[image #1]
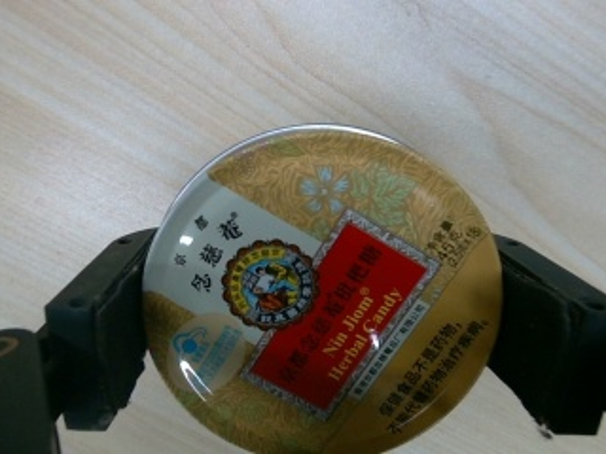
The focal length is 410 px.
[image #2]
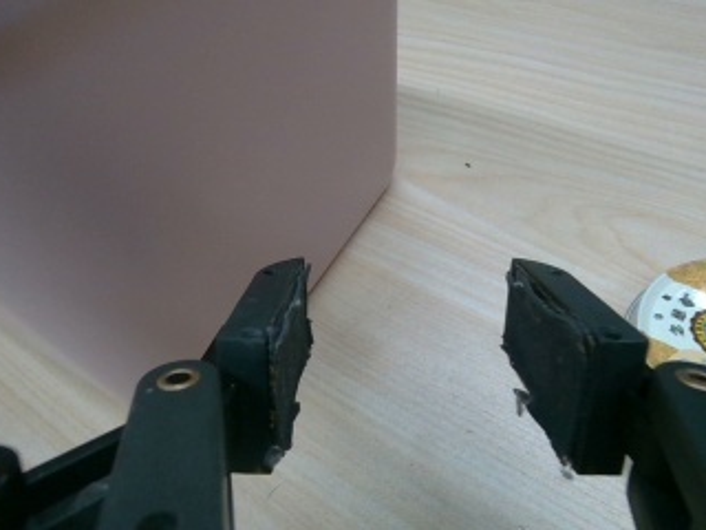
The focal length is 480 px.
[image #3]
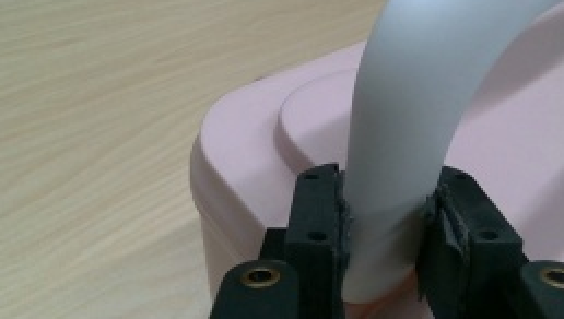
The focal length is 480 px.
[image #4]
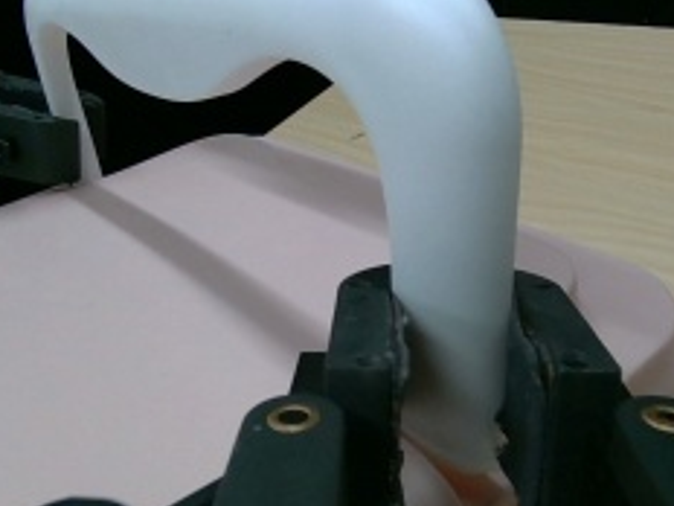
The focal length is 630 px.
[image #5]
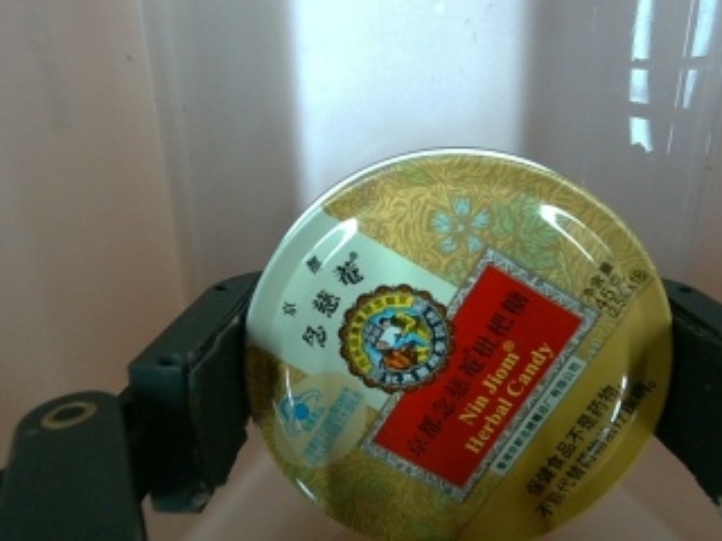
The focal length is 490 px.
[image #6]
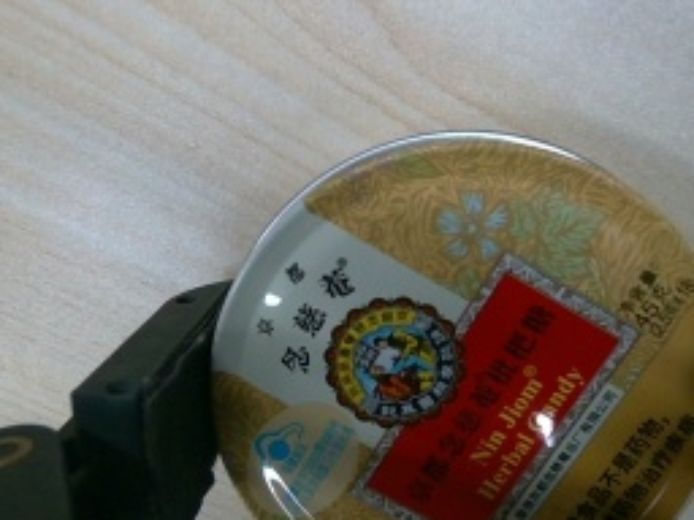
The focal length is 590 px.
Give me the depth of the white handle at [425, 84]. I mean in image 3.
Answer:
3.0 inches.
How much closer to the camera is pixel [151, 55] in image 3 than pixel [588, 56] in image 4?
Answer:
4.7 inches.
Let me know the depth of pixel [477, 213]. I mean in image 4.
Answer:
3.2 inches.
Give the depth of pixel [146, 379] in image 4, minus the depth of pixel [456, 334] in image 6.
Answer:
2.9 inches.
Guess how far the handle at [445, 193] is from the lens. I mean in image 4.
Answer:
3.2 inches.
